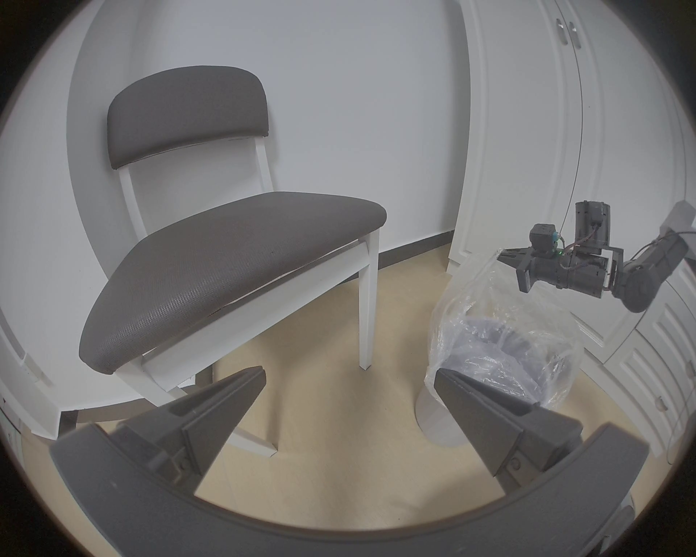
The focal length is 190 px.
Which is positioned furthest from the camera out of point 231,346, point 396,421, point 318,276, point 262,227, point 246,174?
point 246,174

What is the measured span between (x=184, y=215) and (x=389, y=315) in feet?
2.41

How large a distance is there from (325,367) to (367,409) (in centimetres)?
17.0

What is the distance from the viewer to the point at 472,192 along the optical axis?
0.61 m

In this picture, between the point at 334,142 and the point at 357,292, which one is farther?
the point at 357,292

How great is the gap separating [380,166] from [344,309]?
573 mm

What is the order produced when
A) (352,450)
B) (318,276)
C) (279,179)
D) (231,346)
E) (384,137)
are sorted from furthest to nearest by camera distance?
(384,137), (279,179), (352,450), (318,276), (231,346)

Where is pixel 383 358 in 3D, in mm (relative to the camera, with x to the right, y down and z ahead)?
(106, 240, 530)

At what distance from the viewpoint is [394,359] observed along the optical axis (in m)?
0.53

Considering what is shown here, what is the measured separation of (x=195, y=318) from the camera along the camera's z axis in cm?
11.3

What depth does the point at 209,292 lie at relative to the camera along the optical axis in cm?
11.9

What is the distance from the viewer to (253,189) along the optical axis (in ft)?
1.56

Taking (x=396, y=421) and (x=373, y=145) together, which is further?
(x=373, y=145)

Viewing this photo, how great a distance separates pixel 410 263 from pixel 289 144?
781 mm

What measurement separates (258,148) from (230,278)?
1.499 feet

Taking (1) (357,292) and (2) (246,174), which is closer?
(2) (246,174)

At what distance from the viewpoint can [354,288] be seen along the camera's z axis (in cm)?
81.0

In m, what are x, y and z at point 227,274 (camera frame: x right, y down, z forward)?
(-0.094, -0.003, 0.131)

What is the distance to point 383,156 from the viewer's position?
0.64 meters

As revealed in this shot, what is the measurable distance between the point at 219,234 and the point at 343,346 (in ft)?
1.58

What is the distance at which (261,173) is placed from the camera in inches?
16.96

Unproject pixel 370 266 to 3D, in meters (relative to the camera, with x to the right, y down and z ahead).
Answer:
(0.037, -0.019, 0.304)

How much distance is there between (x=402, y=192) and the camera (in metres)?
0.77
